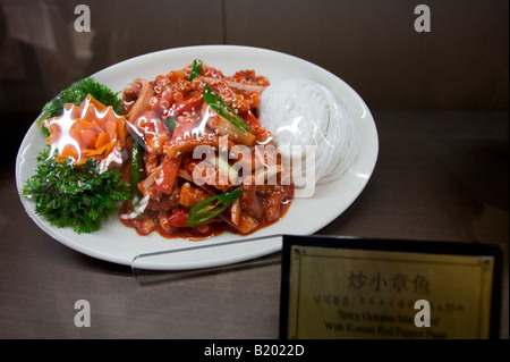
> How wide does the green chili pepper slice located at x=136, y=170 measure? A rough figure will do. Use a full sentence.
In reality, the green chili pepper slice located at x=136, y=170 is 1 cm wide.
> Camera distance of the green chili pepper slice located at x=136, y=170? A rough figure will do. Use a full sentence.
From the lens, the green chili pepper slice located at x=136, y=170 is about 57 cm away.
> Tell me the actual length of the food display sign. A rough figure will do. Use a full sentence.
Measured end to end, the food display sign is approximately 14 cm.
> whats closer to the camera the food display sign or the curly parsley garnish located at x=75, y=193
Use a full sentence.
Of the food display sign and the curly parsley garnish located at x=75, y=193, nearest the camera position is the food display sign.
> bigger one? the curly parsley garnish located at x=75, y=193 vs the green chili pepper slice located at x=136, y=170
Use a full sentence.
Comparing the curly parsley garnish located at x=75, y=193 with the green chili pepper slice located at x=136, y=170 by longest dimension, the larger is the curly parsley garnish.
